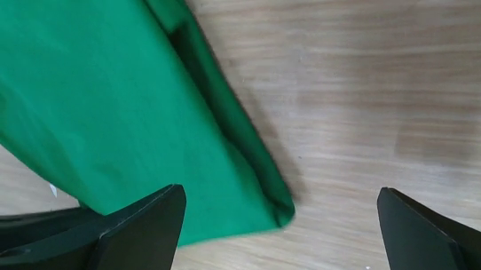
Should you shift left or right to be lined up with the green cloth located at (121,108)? For the green cloth located at (121,108), it's left.
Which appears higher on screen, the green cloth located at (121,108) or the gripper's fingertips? In the picture, the green cloth located at (121,108) appears higher than the gripper's fingertips.
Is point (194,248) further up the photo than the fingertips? No.
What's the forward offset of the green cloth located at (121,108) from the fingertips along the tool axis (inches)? Still 3.2 inches.
